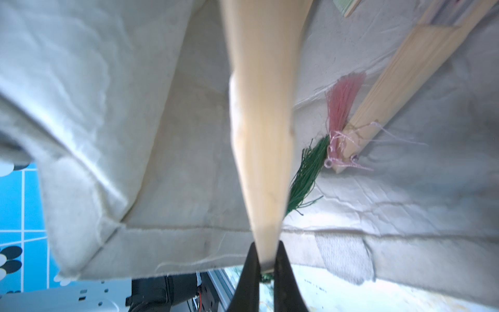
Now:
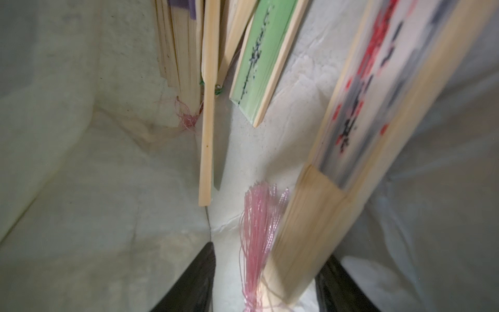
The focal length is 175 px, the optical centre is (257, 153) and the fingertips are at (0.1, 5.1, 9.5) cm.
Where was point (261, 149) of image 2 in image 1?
[343, 41]
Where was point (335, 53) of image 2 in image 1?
out of view
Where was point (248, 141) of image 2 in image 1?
[329, 38]
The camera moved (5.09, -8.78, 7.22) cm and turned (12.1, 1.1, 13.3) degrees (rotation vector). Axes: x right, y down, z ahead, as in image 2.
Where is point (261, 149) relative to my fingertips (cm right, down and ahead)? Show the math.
Match in image 1: (343, 41)
Lens distortion: small, but non-square pixels can throw off triangulation
Estimated depth ≈ 12.6 cm
Right of the camera = (x - centre x) * depth / focal length = (261 - 257) * 12.6 / 175 = 0.3 cm
Down from the camera = (y - centre y) * depth / focal length = (149 - 153) * 12.6 / 175 = -0.3 cm
From the fingertips = (right, down, depth) - fingertips = (0.3, -0.3, 12.6) - (0.1, 5.1, 9.5) = (0.2, -5.4, 3.1) cm
Would closing now pinch that exact spot? no
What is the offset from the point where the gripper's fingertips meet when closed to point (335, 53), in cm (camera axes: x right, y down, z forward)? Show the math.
Match in image 1: out of view, so can't triangulate
Estimated depth ≈ 8.1 cm
Right of the camera ≈ 3.6 cm
Down from the camera ≈ -4.3 cm
From the fingertips = (right, down, depth) - fingertips = (3.6, -4.3, 8.1) - (0.1, 5.1, 9.5) = (3.5, -9.4, -1.4) cm
Would closing now pinch that exact spot? no
